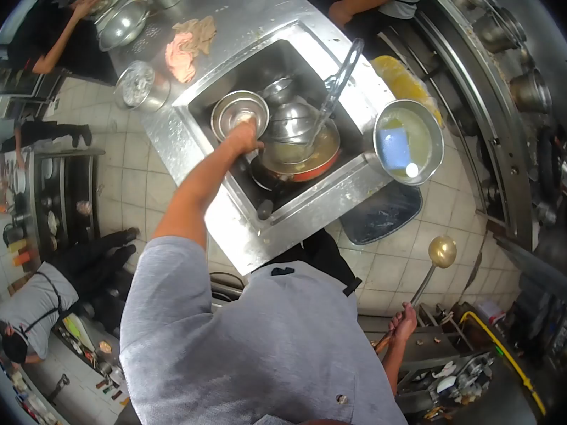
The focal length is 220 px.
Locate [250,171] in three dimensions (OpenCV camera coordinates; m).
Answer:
(-0.118, -0.146, 0.766)

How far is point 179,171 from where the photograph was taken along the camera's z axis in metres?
0.570

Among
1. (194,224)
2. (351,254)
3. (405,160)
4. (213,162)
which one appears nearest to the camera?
(194,224)

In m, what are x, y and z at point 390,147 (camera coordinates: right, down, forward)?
(0.258, -0.156, 0.463)

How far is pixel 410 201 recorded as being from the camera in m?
0.979

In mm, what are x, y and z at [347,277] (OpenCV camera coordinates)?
(206, 211, 663)

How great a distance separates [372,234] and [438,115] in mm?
654

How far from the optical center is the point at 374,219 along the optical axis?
3.442ft

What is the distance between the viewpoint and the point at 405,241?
1.452m

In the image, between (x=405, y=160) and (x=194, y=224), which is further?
(x=405, y=160)

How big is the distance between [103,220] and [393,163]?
90.97 inches

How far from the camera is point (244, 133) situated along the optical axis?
0.550 meters

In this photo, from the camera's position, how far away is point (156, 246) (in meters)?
0.239

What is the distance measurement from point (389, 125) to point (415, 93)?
0.503 m

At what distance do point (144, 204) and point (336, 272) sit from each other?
5.218 ft

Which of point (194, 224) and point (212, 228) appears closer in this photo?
point (194, 224)

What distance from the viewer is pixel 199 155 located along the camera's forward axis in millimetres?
561

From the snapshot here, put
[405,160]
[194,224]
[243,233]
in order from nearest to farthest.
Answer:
[194,224], [405,160], [243,233]

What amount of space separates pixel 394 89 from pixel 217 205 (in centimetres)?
87.2

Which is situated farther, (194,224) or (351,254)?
(351,254)

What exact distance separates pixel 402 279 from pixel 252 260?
1.497m

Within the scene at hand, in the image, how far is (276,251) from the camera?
0.602 metres

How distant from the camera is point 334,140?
2.445 feet
